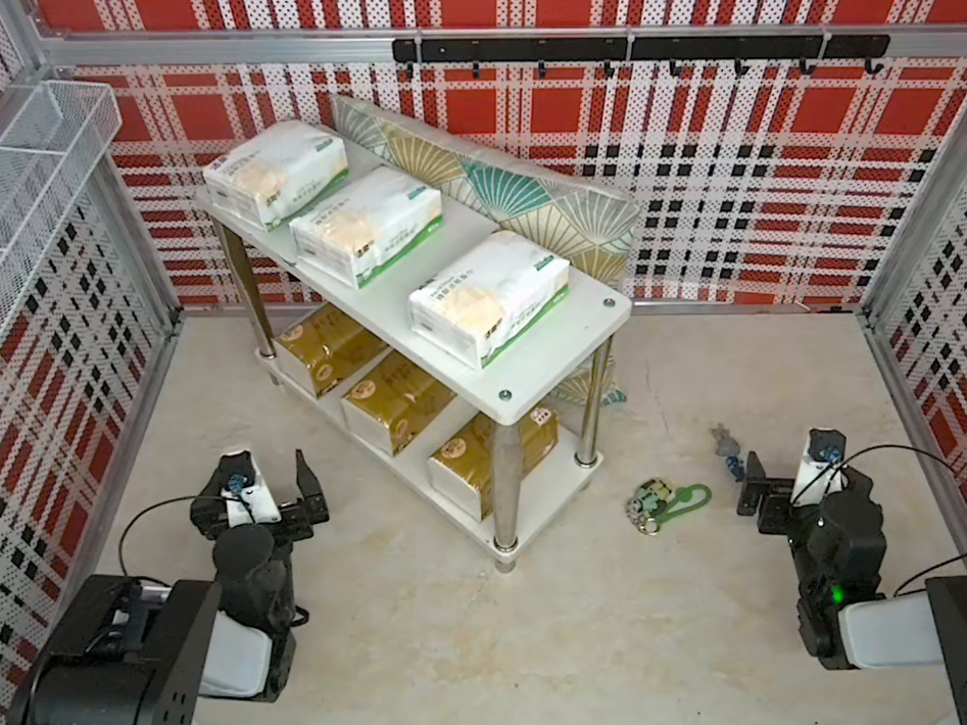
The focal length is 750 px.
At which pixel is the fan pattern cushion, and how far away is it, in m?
(597, 223), 0.808 m
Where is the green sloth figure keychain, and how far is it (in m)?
(654, 502), 0.989 m
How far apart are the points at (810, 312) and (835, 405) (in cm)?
21.4
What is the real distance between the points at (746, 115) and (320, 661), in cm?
89.9
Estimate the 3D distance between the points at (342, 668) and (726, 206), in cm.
85.4
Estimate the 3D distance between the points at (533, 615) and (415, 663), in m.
0.15
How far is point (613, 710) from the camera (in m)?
0.84
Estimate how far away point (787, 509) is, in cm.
84.3
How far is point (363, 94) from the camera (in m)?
0.99
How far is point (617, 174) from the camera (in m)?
1.10
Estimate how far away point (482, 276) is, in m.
0.70
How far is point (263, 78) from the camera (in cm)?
97.0
